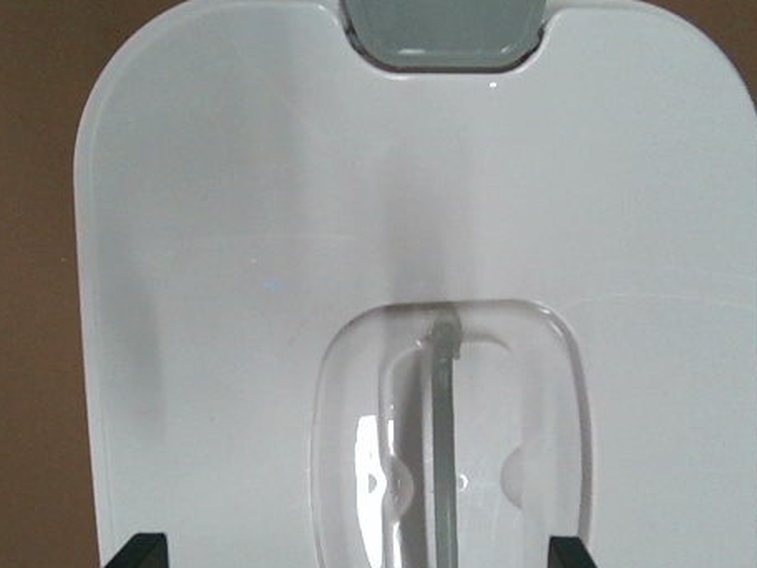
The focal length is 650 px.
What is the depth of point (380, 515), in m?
0.220
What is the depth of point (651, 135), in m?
0.216
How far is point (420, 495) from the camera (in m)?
0.220
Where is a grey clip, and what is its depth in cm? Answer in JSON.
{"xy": [414, 22], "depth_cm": 20.1}
